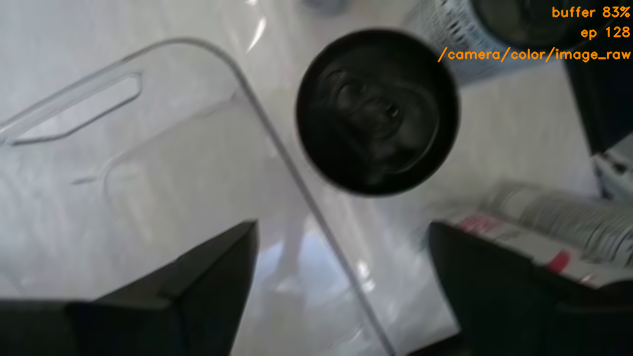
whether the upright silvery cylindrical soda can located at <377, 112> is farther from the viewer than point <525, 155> No.
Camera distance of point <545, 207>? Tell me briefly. Roughly 20.7 cm from the viewpoint.
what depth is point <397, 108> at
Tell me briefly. 12.1 cm, roughly.
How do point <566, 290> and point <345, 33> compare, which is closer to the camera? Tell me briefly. Closer: point <566, 290>
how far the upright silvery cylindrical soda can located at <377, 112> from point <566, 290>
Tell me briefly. 8.0 cm or so.
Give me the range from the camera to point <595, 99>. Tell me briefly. Depth: 26.8 cm.
